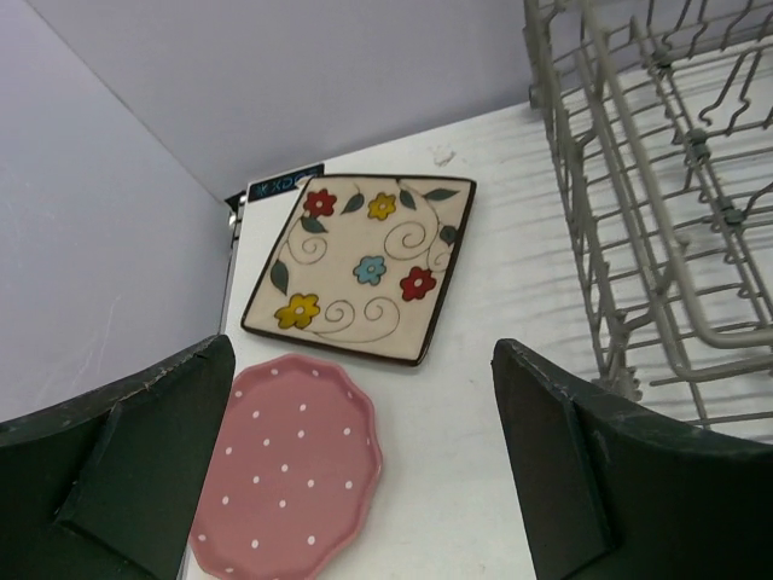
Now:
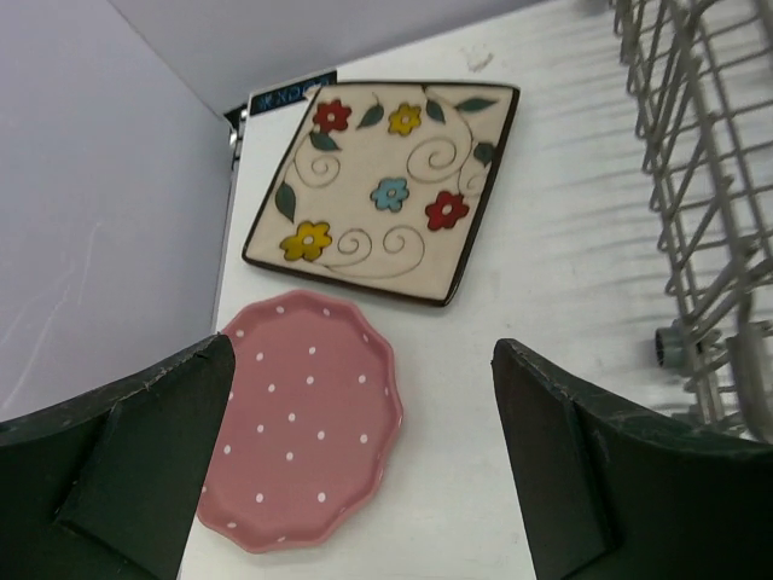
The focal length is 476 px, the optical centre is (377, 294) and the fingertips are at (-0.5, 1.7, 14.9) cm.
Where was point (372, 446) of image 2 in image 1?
[356, 491]
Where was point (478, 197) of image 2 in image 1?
[444, 272]
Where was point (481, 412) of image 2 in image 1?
[450, 457]
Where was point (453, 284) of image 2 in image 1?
[424, 346]
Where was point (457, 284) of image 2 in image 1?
[427, 346]
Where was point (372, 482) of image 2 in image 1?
[356, 524]
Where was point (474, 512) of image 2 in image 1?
[446, 548]
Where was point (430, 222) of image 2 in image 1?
[404, 294]
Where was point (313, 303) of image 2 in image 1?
[304, 366]
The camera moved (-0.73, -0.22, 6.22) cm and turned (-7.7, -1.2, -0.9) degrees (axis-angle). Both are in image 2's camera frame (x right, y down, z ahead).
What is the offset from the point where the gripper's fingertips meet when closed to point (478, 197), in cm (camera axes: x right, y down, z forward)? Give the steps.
Same point in image 1: (444, 272)
Lens distortion: small
Corrected for the turn = (444, 272) rotated by (7.7, 1.2, 0.9) degrees = (456, 208)
Disparity in x = 456 − 478 = -22 px
Pixels from centre = 456 − 377 = 79 px
Depth = (focal length × move right − pixels from centre × move ahead) ÷ disparity = (476 × (-0.73) − 79 × 6.22) ÷ (-22) = (-347.48 − 491.38) ÷ (-22) = -838.86 ÷ (-22) = 38.1 cm
Right of the camera = (x − centre x) × depth ÷ focal length = (478 − 377) × 38.1 ÷ 476 = 8.1 cm
Down from the camera = (y − centre y) × depth ÷ focal length = (197 − 294) × 38.1 ÷ 476 = -7.8 cm
From the fingertips = (right, down, depth) − fingertips = (8.1, -7.8, 38.1) − (-0.5, 1.7, 14.9) = (8.6, -9.5, 23.2) cm
Between the fingers? no
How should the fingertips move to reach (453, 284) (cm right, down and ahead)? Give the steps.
Same point in image 1: (424, 346)
Lens distortion: small
Corrected for the turn = (424, 346) rotated by (7.7, 1.2, 0.9) degrees = (433, 283)
Disparity in x = 433 − 453 = -20 px
Pixels from centre = 433 − 377 = 56 px
Depth = (focal length × move right − pixels from centre × move ahead) ÷ disparity = (476 × (-0.73) − 56 × 6.22) ÷ (-20) = (-347.48 − 348.32) ÷ (-20) = -695.8 ÷ (-20) = 34.8 cm
Right of the camera = (x − centre x) × depth ÷ focal length = (453 − 377) × 34.8 ÷ 476 = 5.6 cm
Down from the camera = (y − centre y) × depth ÷ focal length = (284 − 294) × 34.8 ÷ 476 = -0.7 cm
From the fingertips = (right, down, depth) − fingertips = (5.6, -0.7, 34.8) − (-0.5, 1.7, 14.9) = (6.1, -2.4, 19.9) cm
Between the fingers? no
